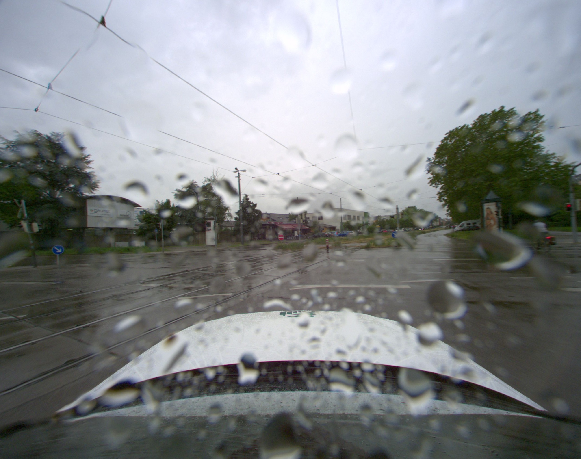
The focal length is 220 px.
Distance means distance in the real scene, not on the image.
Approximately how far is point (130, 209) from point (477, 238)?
57.1 m

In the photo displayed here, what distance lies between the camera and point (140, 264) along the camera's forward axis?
40.3 feet

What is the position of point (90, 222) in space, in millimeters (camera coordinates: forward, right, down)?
(36441, -34228, -890)

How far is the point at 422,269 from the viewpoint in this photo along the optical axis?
7387 mm

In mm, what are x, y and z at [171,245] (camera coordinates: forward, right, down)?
(38823, -21972, 3130)

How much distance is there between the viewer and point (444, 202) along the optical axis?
129ft

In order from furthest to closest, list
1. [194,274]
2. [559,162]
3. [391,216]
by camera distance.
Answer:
[559,162], [391,216], [194,274]

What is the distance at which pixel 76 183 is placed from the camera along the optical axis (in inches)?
1321

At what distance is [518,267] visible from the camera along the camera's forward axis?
6.92 metres

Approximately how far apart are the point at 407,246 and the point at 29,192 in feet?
137

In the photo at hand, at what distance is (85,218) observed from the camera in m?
36.0

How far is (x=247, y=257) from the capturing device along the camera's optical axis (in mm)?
13992

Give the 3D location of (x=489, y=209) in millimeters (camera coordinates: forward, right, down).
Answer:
(23987, 21561, -2000)

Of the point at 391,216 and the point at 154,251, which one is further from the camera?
the point at 154,251

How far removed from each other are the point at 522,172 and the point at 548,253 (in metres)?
25.7

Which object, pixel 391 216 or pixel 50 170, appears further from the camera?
pixel 50 170

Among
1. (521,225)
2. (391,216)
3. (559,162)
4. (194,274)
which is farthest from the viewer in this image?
(521,225)

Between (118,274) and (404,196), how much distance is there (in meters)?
19.0

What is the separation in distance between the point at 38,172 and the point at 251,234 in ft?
105

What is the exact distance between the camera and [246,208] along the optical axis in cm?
3878

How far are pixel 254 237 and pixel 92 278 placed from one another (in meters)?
39.1

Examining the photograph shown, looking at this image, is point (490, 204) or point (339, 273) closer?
point (339, 273)

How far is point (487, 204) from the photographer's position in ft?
79.3
